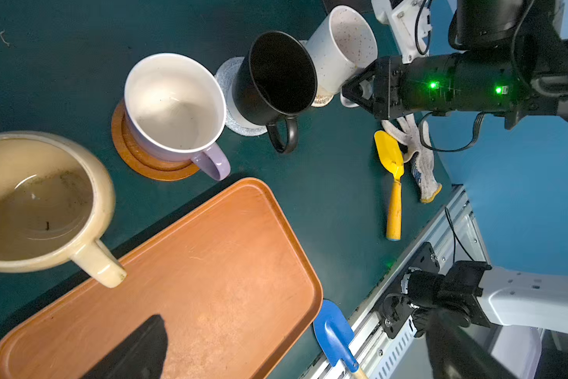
Operator: so is the brown wood coaster at (150, 167) left of the tool tip or what
a) No b) Yes
Robot: b
Operator: Is the lavender mug left or right of the robot hand?
a) right b) left
Robot: b
Operator: Measured only along the gripper's pointing direction, how far away from the fingertips is the brown wood coaster at (150, 167)?
a) 68.0 cm b) 19.6 cm c) 44.9 cm d) 29.7 cm
Robot: b
Operator: I'd like the distance from the camera to the lavender mug.
a) 9.8 cm b) 16.6 cm c) 28.1 cm
Robot: c
